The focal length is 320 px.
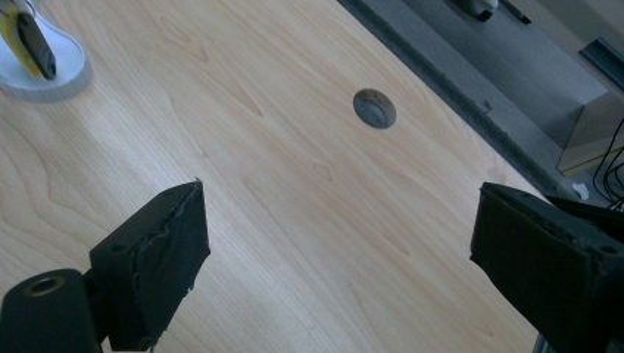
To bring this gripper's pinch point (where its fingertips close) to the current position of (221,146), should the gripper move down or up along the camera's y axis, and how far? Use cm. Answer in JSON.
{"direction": "up", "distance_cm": 3.1}

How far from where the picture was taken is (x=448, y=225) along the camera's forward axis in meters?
0.309

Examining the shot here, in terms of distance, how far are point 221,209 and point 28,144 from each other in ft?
0.456

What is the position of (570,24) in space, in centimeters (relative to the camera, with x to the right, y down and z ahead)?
(104.3, -61.3, 128.1)

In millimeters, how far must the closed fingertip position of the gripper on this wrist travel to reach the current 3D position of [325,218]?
159

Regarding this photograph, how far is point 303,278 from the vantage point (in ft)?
0.796

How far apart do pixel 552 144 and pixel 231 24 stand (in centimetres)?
169.9

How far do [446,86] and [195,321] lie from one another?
145.6 cm

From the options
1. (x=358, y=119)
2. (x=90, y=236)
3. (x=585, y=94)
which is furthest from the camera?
(x=585, y=94)

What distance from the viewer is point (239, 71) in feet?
0.993

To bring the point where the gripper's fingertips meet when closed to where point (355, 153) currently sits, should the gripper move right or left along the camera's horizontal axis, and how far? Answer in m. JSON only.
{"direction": "right", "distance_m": 0.033}

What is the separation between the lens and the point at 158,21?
298 mm

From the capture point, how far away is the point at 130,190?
22.9 cm

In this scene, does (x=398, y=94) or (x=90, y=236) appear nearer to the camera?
(x=90, y=236)

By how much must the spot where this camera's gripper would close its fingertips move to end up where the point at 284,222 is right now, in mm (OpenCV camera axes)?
(-30, 31, 143)

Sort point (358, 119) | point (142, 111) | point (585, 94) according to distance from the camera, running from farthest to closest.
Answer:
point (585, 94)
point (358, 119)
point (142, 111)

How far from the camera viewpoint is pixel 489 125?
1392 millimetres

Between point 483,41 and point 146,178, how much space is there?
1879mm

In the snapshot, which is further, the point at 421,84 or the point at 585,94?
the point at 585,94

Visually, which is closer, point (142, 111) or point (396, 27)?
point (142, 111)

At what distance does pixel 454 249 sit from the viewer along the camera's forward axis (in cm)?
30.0

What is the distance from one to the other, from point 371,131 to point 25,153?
281 millimetres

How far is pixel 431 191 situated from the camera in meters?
0.319

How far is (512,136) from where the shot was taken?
1430 mm

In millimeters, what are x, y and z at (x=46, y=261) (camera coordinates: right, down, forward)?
(-166, 53, 199)

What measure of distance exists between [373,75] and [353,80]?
28 millimetres

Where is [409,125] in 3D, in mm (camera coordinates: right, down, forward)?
(107, -55, 347)
